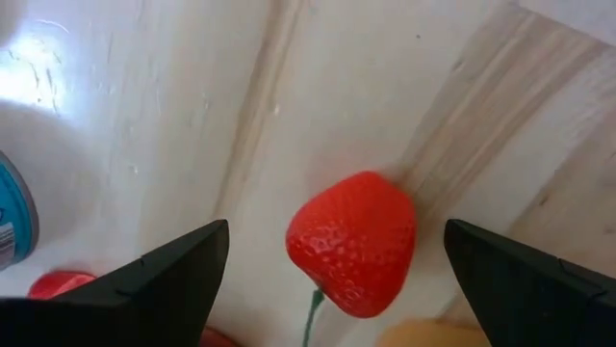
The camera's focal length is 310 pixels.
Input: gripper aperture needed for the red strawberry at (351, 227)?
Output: 1.6 in
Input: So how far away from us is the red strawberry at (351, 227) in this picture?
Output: 3.5 in
